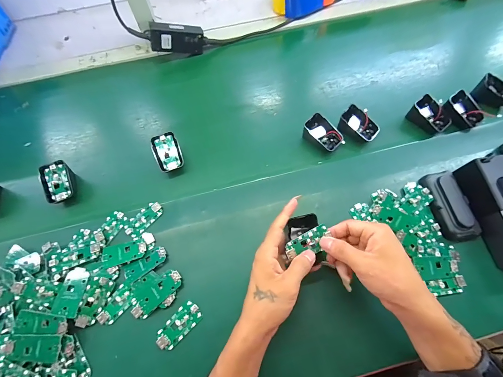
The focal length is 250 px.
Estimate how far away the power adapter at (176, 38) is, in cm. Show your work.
Edge pixels: (149, 36), (203, 41)
Physical span ≈ 12.2 cm
Span in pixels = √((203 − 149)² + (41 − 36)²) = 54 px
Depth = focal length × physical span / span in pixels = 250 × 12.2 / 54 = 56.5 cm
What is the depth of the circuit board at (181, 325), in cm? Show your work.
Edge pixels: (198, 306), (158, 346)
Physical span ≈ 7.7 cm
Span in pixels = √((198 − 158)² + (346 − 306)²) = 57 px
Depth = focal length × physical span / span in pixels = 250 × 7.7 / 57 = 33.8 cm
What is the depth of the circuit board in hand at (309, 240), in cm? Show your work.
Edge pixels: (284, 248), (329, 233)
Physical span ≈ 5.9 cm
Span in pixels = √((329 − 284)² + (248 − 233)²) = 47 px
Depth = focal length × physical span / span in pixels = 250 × 5.9 / 47 = 31.4 cm
